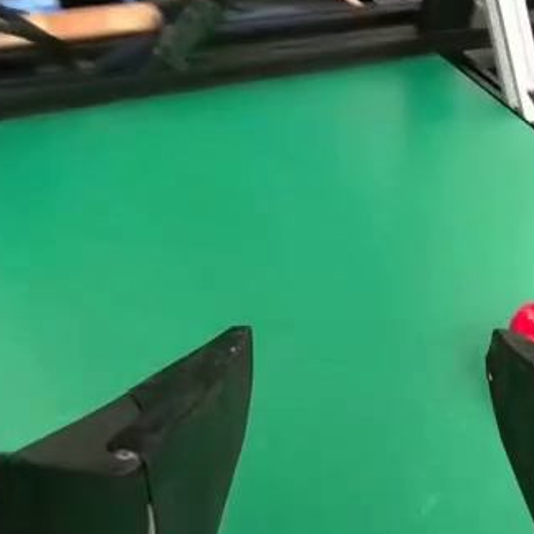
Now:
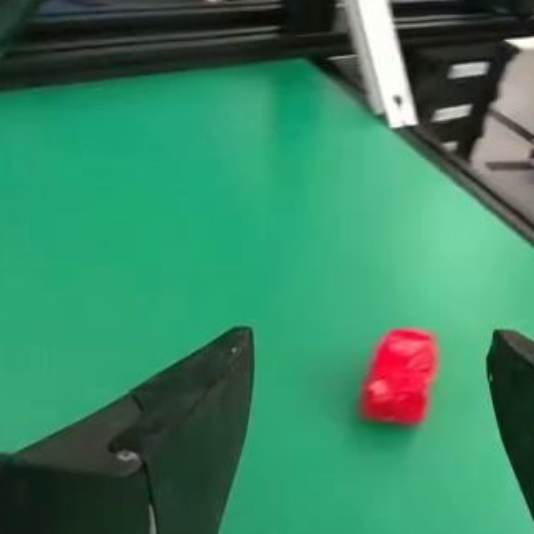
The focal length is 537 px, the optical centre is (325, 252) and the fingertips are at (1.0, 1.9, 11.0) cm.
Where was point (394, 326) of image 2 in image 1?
[525, 302]
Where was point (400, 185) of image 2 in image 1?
[532, 178]
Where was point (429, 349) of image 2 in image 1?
out of view
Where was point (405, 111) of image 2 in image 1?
out of view
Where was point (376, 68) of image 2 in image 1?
[511, 63]
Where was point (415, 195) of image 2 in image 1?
out of view
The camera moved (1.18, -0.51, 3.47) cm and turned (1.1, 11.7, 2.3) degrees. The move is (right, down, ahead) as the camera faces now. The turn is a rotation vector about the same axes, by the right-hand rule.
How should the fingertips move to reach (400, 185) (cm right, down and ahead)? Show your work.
In image 1: (532, 178)
Lens distortion: small
Without the rotation = (532, 178) rotated by (-1.1, -11.7, -2.3) degrees = (411, 187)
Disparity in x = 411 - 400 = 11 px
Pixels from centre = 411 - 325 = 86 px
Depth = (focal length * move right - pixels from centre * move ahead) / disparity = (537 * 1.18 - 86 * 3.47) / 11 = (633.66 - 298.42) / 11 = 335.24 / 11 = 30.5 cm
Right of the camera = (x - centre x) * depth / focal length = (400 - 325) * 30.5 / 537 = 4.3 cm
Down from the camera = (y - centre y) * depth / focal length = (185 - 252) * 30.5 / 537 = -3.8 cm
From the fingertips = (right, down, depth) - fingertips = (4.3, -3.8, 30.5) - (1.0, 1.9, 11.0) = (3.3, -5.7, 19.5) cm
Is that point where the fingertips would close? no
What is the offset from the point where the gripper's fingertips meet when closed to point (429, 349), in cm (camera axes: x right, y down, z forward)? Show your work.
In image 1: out of view, so can't triangulate
Depth by eye ~ 18.8 cm
Right of the camera = (x - centre x) * depth / focal length = (429 - 325) * 18.8 / 537 = 3.6 cm
Down from the camera = (y - centre y) * depth / focal length = (349 - 252) * 18.8 / 537 = 3.4 cm
From the fingertips = (right, down, depth) - fingertips = (3.6, 3.4, 18.8) - (1.0, 1.9, 11.0) = (2.6, 1.5, 7.8) cm
Is that point where the fingertips would close? no
